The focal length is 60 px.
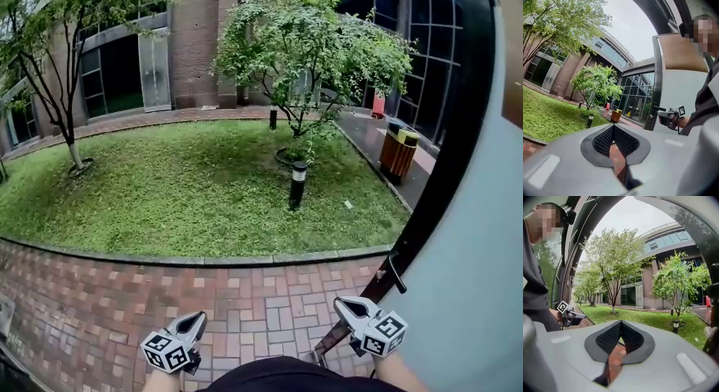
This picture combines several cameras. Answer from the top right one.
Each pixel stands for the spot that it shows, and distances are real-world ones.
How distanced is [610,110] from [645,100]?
412.4 cm

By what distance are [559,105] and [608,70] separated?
3160 mm

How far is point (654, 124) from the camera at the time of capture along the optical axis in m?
0.500

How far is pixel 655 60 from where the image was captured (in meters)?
0.661

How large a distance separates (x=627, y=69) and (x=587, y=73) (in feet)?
18.945

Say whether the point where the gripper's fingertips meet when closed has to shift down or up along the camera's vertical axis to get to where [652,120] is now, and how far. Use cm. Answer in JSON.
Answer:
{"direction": "down", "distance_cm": 16.4}

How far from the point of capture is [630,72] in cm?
679.2

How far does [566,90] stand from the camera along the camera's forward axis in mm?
3778

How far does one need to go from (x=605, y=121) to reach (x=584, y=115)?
1.102 metres

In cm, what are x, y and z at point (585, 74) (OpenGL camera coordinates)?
(-156.7, 107.3, -218.4)

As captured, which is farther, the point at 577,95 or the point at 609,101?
the point at 609,101

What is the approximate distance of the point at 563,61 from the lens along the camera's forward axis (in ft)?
10.534

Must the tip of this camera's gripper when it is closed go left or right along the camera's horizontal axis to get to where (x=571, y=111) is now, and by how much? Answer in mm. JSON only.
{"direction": "left", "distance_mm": 2344}

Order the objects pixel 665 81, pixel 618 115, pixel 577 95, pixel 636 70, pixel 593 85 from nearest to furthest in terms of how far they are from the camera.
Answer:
pixel 665 81 < pixel 593 85 < pixel 618 115 < pixel 577 95 < pixel 636 70

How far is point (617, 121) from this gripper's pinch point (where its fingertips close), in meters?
3.250

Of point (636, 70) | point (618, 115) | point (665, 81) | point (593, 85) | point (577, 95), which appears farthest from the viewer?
point (636, 70)

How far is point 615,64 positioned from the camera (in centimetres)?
663.0

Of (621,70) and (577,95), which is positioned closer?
(577,95)

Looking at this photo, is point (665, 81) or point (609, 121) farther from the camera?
point (609, 121)

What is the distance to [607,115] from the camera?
13.613 feet

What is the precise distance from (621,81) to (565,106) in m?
6.945

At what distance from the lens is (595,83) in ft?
7.111

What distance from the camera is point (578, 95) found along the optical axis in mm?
4521

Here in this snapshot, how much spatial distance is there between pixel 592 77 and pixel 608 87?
85.1cm

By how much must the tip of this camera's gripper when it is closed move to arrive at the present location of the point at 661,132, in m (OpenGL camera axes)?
(0.387, -0.259, -0.332)

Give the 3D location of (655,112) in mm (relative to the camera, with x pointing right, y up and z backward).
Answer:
(338, -138, -524)

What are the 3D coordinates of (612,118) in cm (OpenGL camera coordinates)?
(-47.1, -119.4, -315.7)
